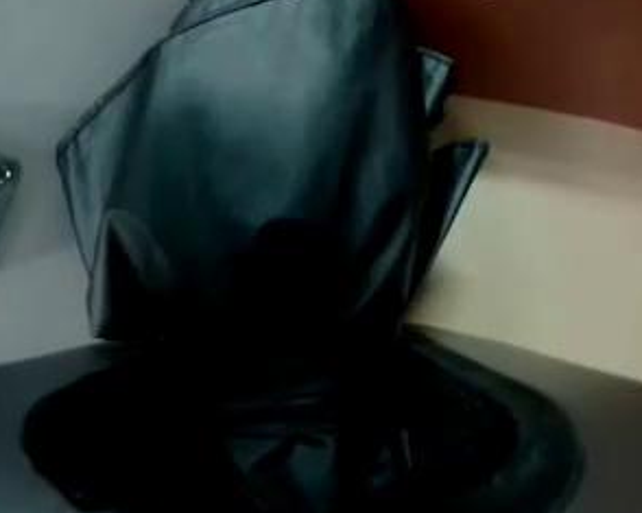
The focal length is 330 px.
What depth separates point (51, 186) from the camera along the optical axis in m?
0.086

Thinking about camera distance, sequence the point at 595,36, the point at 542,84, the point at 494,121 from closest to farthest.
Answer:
the point at 595,36 < the point at 542,84 < the point at 494,121

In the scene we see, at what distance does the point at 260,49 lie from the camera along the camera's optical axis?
2.55 inches

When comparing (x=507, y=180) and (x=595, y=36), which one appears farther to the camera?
(x=507, y=180)

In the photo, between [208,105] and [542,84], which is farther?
[542,84]

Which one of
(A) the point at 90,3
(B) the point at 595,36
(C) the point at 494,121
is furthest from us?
(C) the point at 494,121

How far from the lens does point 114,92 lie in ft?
0.236

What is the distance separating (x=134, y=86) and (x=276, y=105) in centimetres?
4.0

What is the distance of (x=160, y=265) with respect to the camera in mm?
78

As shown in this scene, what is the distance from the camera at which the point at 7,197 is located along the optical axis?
7.1 centimetres

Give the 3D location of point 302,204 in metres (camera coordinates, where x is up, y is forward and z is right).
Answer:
(0.011, 0.072, -0.004)

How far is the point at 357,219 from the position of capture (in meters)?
0.077

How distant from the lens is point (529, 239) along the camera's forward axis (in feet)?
0.455

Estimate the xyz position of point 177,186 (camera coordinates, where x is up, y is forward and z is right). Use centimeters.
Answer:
(1.5, 7.3, -3.4)

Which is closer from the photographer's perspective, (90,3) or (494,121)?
(90,3)

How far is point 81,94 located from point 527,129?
0.194 meters

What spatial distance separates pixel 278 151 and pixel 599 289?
0.497 ft

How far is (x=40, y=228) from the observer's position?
85 mm

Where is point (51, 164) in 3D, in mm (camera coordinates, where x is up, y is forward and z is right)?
(25, 86, -88)

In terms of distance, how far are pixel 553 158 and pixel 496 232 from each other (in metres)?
0.049

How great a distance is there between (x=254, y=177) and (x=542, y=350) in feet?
0.453

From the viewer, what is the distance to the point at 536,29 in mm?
98

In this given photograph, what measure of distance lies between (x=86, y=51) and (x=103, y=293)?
2.93 inches
